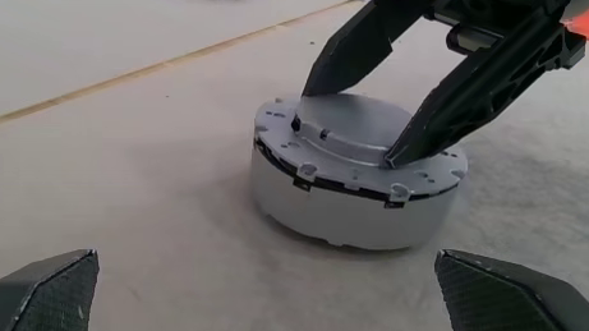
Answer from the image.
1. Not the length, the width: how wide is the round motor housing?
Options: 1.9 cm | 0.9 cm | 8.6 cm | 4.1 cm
8.6 cm
